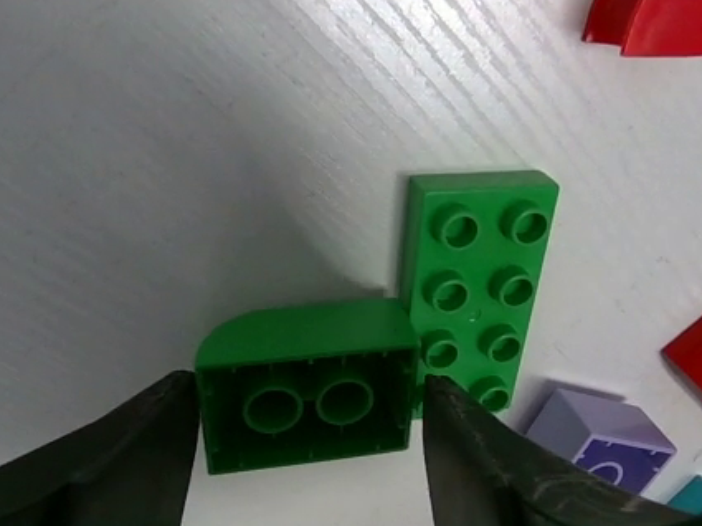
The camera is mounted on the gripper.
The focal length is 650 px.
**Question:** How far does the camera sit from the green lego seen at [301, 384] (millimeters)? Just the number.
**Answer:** 140

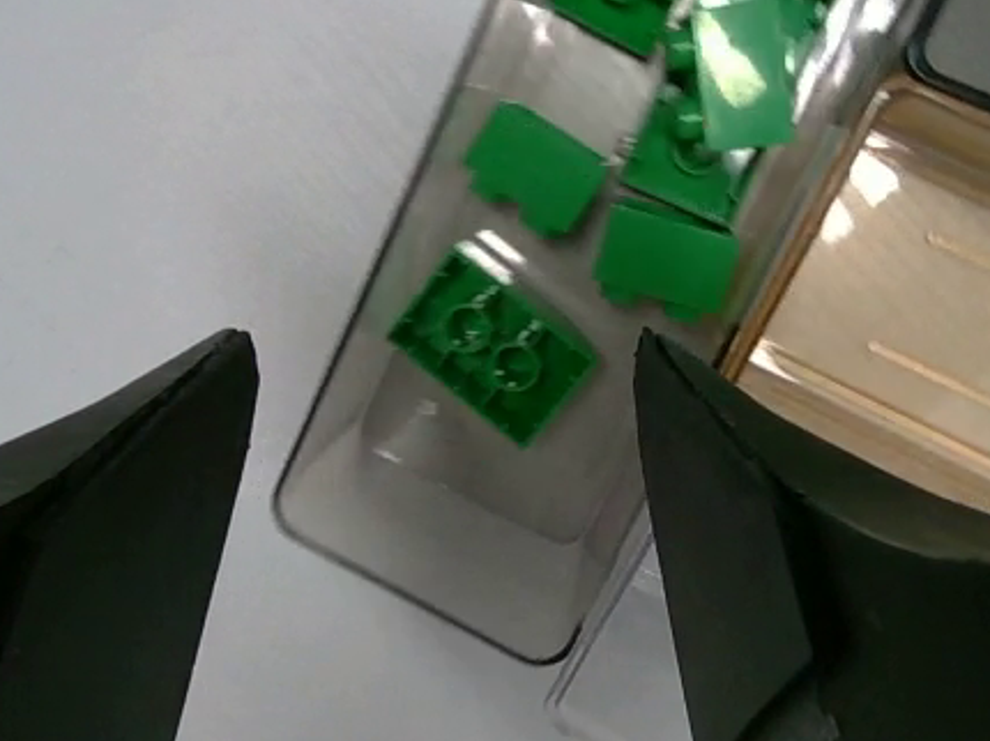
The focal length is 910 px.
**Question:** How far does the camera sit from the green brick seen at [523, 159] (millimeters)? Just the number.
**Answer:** 218

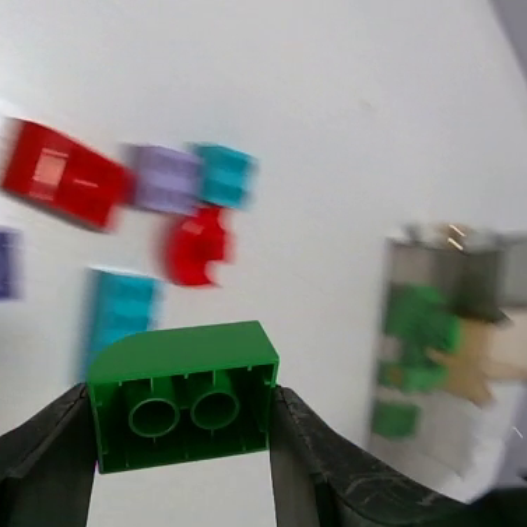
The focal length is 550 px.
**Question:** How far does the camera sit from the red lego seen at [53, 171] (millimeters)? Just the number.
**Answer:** 245

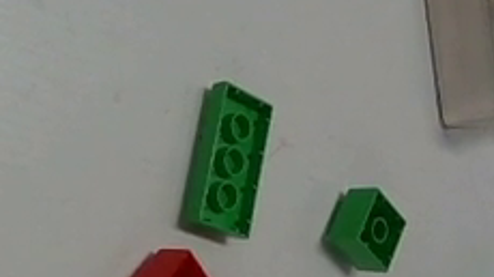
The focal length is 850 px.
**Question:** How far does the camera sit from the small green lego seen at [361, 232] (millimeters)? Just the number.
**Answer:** 426

